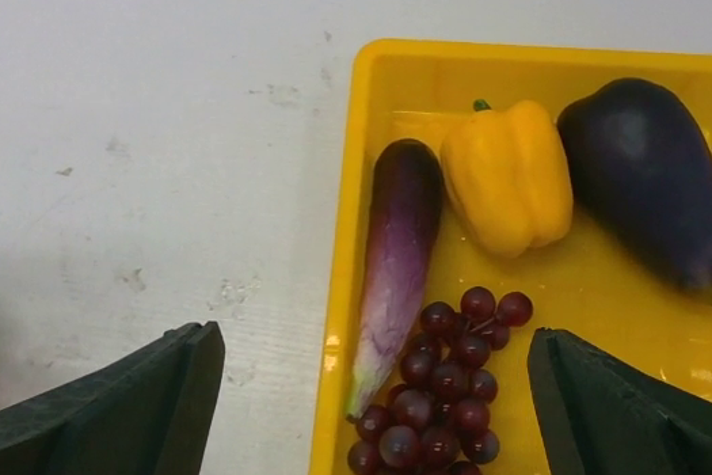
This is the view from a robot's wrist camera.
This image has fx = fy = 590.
Would the dark eggplant near (642, 166) mostly fit inside a crop of the image's left half? Answer: no
To set a cup down right next to the dark eggplant near (642, 166), which side of the image should it go on, left or right? Answer: right
